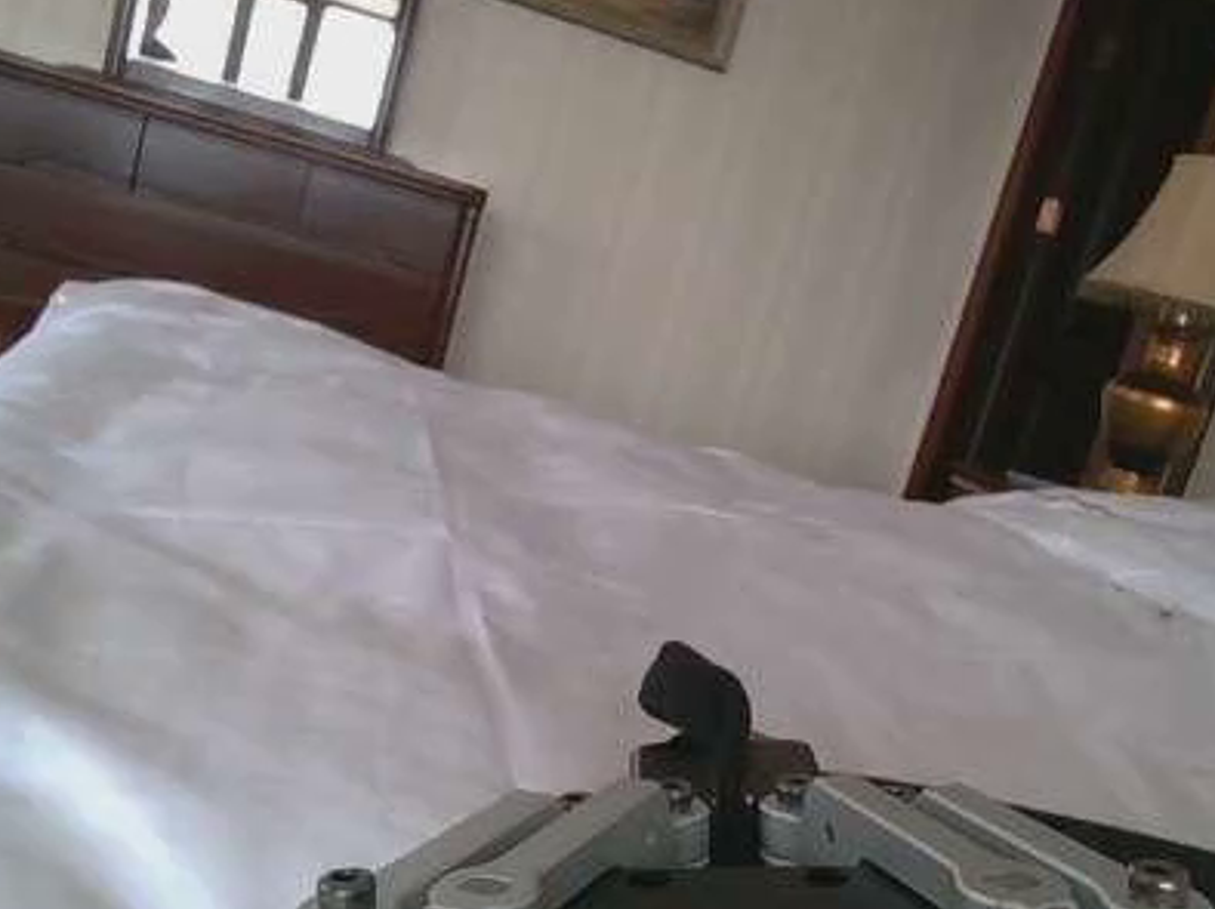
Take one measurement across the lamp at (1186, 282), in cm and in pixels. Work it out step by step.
Physical span ~ 60.7 cm
Edges: (1183, 155), (1190, 451)
Span in the image = sqrt((1190 - 1183)**2 + (451 - 155)**2) = 296 px
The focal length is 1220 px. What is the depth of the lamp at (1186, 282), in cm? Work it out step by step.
Depth = focal length * physical span / span in the image = 1220 * 60.7 / 296 = 250.2 cm
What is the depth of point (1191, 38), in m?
3.491
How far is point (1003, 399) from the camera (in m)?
3.710
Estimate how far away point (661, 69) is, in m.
3.381
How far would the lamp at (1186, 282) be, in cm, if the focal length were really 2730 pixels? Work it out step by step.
Depth = focal length * physical span / span in the image = 2730 * 60.7 / 296 = 559.8 cm
